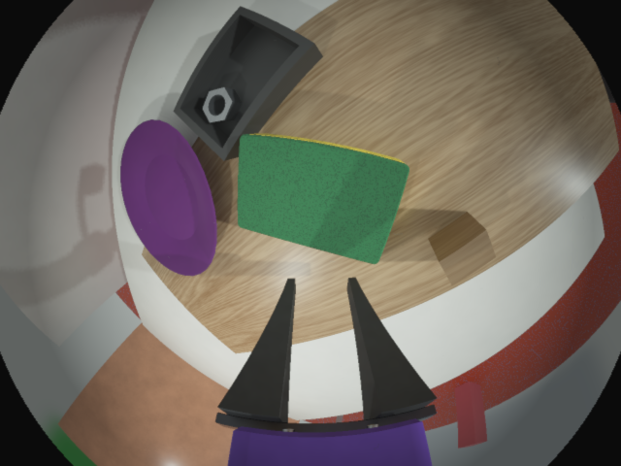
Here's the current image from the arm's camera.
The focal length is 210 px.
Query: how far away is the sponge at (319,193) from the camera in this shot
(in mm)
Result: approximately 120 millimeters
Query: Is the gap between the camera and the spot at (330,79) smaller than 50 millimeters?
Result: no
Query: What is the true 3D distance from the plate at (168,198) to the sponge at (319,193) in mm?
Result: approximately 181 millimeters
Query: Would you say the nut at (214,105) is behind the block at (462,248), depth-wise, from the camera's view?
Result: yes
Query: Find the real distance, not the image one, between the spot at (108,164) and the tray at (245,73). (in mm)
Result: approximately 508 millimeters
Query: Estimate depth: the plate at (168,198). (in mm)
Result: approximately 192 millimeters
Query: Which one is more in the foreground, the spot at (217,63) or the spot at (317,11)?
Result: the spot at (317,11)
